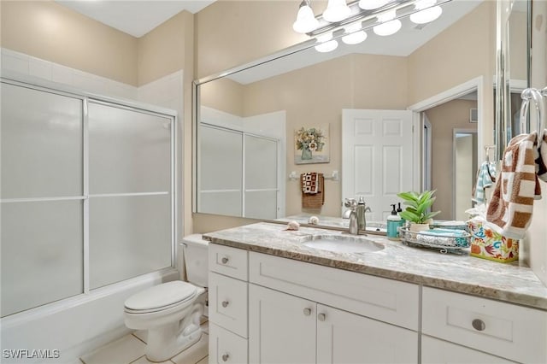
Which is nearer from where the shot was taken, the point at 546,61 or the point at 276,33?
the point at 546,61

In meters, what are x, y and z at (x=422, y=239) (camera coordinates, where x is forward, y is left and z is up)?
(1.09, -0.64, -0.25)

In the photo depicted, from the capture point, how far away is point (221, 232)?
4.85ft

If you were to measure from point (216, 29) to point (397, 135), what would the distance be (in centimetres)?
181

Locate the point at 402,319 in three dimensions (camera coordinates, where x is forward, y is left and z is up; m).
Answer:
(0.86, -0.44, -0.46)

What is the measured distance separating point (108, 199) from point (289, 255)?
1555 millimetres

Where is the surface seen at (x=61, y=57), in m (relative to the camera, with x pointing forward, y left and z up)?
(2.27, 1.89, 1.11)

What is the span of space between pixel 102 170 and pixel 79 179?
17cm

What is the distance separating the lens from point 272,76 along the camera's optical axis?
1.85 meters

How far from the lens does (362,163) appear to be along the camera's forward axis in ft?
4.83

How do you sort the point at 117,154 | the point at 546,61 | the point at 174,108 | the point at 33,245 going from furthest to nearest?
1. the point at 174,108
2. the point at 117,154
3. the point at 33,245
4. the point at 546,61

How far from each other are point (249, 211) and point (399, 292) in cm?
131

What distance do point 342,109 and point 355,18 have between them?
509 millimetres

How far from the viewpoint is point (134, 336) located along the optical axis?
1928mm

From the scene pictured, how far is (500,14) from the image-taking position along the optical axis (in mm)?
1088

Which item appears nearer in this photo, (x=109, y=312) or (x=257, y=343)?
(x=257, y=343)

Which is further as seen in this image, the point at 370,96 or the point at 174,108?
the point at 174,108

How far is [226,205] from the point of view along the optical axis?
7.19ft

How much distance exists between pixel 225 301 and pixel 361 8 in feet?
5.77

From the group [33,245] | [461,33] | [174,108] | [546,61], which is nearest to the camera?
[546,61]

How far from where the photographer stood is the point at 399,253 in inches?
41.8

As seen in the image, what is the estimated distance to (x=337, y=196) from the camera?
1.56m

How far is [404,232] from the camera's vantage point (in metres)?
1.18
